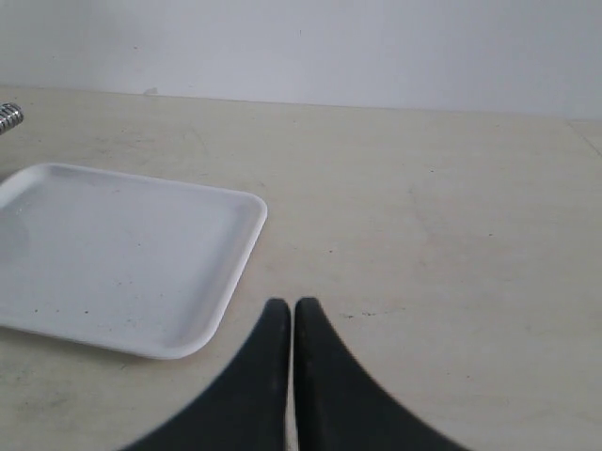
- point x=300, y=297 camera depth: 14 inches
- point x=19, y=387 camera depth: 11 inches
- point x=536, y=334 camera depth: 13 inches
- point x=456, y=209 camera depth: 18 inches
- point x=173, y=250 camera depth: 16 inches
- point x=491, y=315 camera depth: 14 inches
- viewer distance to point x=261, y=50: 25 inches
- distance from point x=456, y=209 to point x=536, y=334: 6 inches
